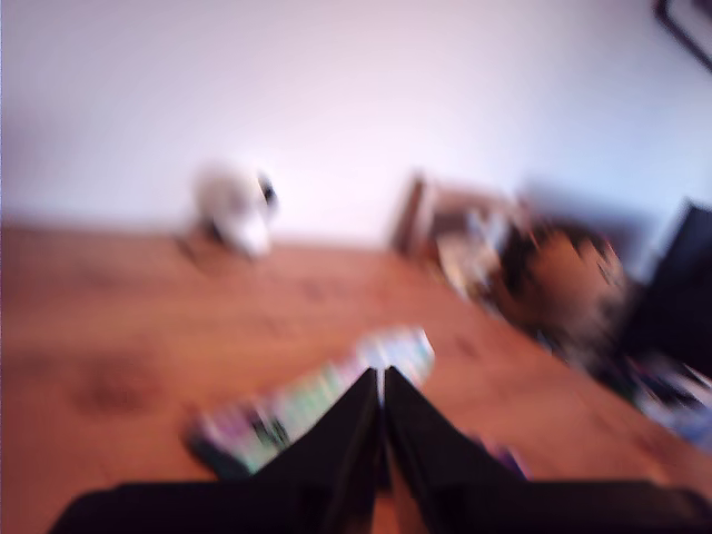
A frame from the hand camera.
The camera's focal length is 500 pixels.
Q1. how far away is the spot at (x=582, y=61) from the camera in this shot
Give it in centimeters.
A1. 111.9cm

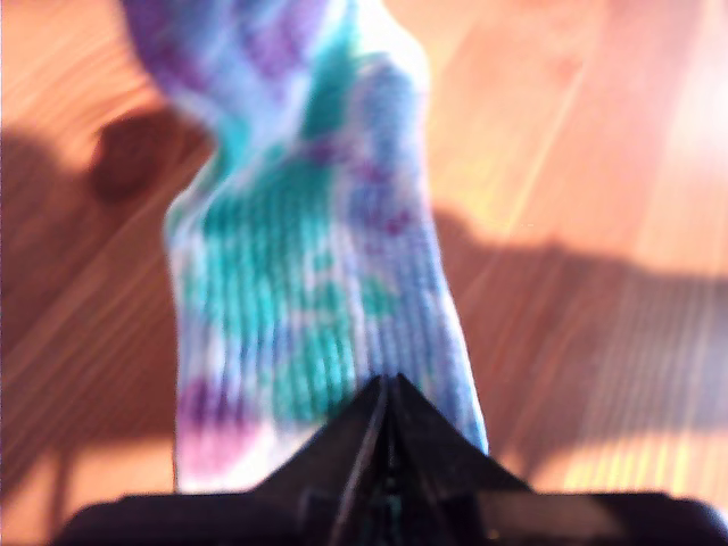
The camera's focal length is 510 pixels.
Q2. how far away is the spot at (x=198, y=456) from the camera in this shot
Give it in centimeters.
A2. 12.0cm

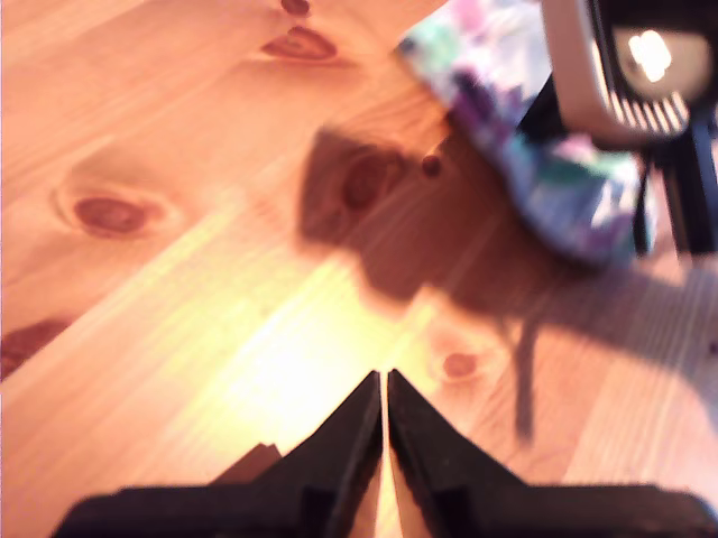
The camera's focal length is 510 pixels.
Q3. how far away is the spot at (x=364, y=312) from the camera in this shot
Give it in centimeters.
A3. 21.7cm

